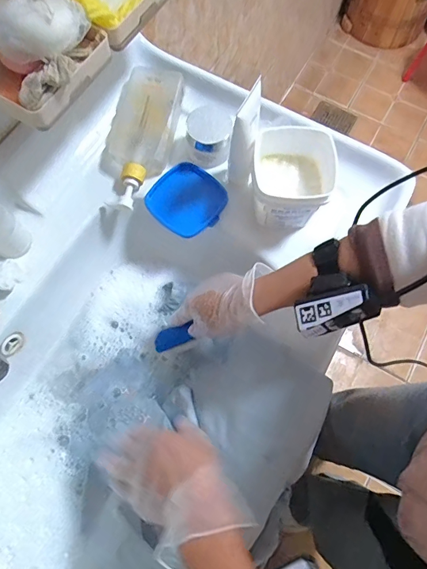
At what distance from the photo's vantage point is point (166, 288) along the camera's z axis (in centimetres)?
58.8

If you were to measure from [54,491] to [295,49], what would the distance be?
4.816 feet

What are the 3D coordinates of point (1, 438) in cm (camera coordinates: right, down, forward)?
(-27.9, 20.3, 53.3)

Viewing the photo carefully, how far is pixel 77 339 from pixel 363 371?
3.232ft

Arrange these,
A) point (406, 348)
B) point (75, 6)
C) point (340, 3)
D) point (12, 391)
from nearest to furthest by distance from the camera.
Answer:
point (75, 6), point (12, 391), point (406, 348), point (340, 3)

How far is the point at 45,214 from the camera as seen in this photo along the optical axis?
52.9 cm

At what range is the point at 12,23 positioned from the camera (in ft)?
1.180

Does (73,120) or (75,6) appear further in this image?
(73,120)

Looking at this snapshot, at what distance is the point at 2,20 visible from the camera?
361 millimetres

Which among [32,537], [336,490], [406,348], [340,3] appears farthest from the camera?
[340,3]

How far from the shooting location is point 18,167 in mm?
508

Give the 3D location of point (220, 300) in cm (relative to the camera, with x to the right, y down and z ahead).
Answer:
(0.8, 1.8, 43.6)

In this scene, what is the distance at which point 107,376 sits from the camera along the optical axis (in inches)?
21.78

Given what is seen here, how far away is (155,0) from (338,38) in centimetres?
144.4

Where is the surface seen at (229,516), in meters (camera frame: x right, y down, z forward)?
(0.012, 0.179, 0.311)

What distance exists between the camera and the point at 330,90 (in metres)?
1.641

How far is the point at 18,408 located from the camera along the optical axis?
0.545 metres

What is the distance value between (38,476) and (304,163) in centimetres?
52.5

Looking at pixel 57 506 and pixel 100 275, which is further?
pixel 100 275

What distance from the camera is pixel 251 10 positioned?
3.049ft

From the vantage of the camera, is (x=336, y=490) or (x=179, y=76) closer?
(x=179, y=76)

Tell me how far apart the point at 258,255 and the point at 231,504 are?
0.305 m

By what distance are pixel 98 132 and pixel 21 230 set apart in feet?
0.572
